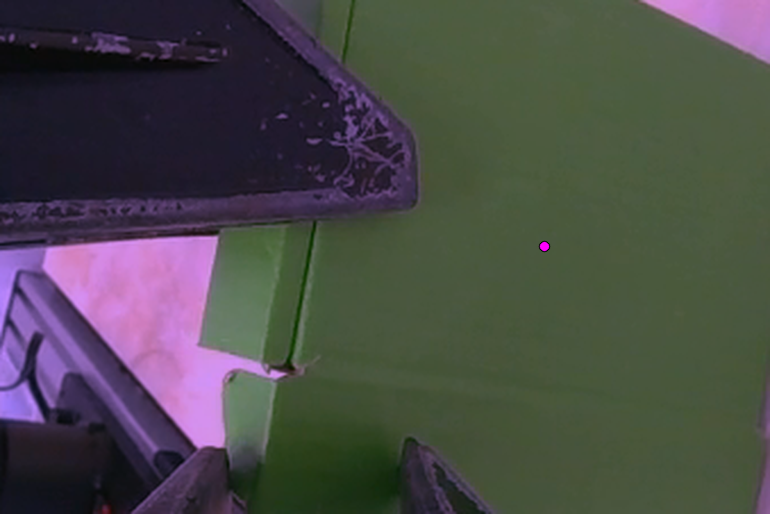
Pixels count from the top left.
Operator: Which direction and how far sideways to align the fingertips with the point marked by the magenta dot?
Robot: right 0.041 meters
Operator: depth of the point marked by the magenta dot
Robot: 0.163 meters
